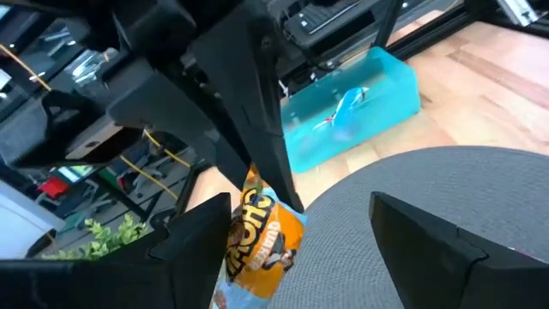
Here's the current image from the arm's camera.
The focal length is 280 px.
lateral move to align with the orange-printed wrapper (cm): 1.3 to the left
